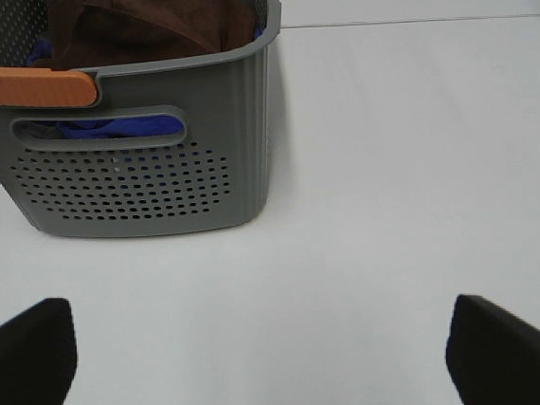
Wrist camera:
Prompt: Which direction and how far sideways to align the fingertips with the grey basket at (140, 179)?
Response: left 94 millimeters

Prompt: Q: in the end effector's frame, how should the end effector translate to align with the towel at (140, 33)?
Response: left 113 millimeters, up 67 millimeters

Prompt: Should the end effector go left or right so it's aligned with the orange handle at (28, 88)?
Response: left

